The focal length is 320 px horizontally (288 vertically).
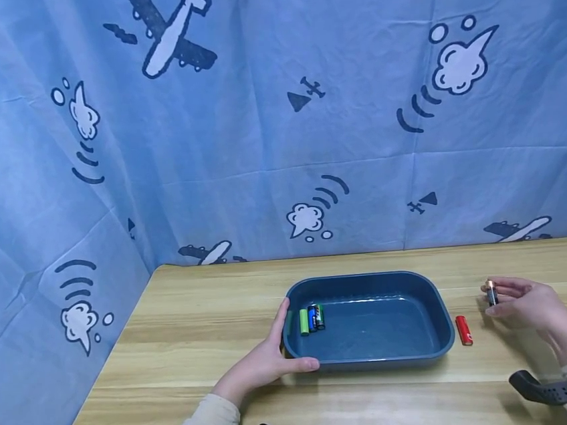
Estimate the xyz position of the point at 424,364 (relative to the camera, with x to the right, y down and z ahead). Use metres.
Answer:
(0.208, 0.248, 0.456)

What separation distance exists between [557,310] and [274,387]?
0.399m

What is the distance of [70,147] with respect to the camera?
50.0cm

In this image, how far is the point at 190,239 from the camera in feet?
2.232

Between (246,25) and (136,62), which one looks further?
(136,62)

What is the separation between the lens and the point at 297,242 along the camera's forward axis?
0.665 metres

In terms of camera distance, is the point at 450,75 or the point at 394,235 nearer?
the point at 450,75

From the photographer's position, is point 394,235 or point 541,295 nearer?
point 541,295

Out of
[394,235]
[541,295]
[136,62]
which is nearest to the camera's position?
[541,295]

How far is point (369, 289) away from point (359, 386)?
0.172 m

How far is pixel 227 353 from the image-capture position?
0.541m

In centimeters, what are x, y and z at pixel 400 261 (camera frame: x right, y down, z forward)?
(23.3, 11.0, 62.4)

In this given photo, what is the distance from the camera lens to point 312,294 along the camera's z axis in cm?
57.6

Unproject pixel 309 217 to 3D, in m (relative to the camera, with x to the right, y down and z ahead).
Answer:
(0.052, 0.011, 0.626)

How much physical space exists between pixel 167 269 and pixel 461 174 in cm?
64.3

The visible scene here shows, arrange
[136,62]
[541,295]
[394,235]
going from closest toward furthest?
[541,295] → [136,62] → [394,235]

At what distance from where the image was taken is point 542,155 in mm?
501

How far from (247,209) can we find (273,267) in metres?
0.164

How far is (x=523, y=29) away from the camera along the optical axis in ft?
1.335

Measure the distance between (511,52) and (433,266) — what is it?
40.3cm

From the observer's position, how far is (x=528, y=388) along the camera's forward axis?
0.356 meters

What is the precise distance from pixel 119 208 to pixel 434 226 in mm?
603

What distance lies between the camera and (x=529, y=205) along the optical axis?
1.853 ft
